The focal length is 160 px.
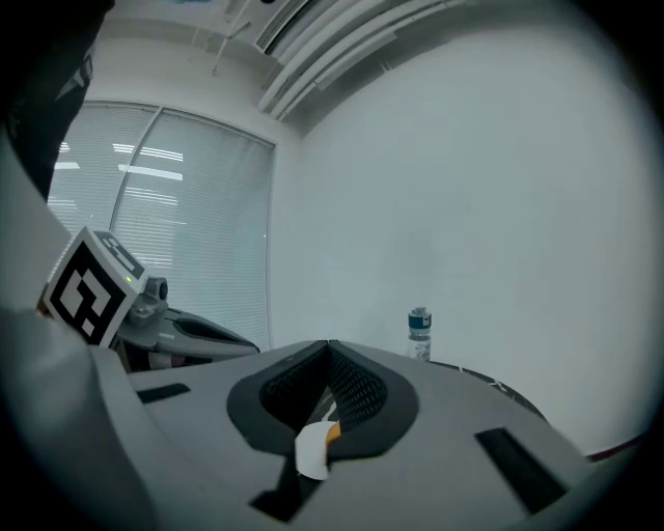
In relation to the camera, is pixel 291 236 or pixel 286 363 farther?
pixel 291 236

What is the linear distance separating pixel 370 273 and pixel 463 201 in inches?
21.20

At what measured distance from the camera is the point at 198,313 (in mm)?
824

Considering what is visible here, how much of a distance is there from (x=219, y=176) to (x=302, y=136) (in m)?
1.030

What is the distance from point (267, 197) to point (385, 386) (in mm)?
1437

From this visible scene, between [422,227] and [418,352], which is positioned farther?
[422,227]

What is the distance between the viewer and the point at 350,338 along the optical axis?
80.7cm

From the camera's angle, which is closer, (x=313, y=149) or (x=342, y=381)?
(x=342, y=381)

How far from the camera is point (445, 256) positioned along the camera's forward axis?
573mm

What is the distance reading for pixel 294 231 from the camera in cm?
119.3

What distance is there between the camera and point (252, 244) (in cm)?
111.8

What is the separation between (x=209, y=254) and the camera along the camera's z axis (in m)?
0.902

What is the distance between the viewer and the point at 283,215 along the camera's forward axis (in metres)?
1.269

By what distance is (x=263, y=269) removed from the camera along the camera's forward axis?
1.162 metres

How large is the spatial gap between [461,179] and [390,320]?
0.716 meters

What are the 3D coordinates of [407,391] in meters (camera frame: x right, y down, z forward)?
(0.028, 0.048, 0.046)

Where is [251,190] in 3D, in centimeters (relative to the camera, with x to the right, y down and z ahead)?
(-65.3, -59.1, 112.9)

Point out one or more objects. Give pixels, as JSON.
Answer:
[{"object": "plate", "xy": [309, 453]}]
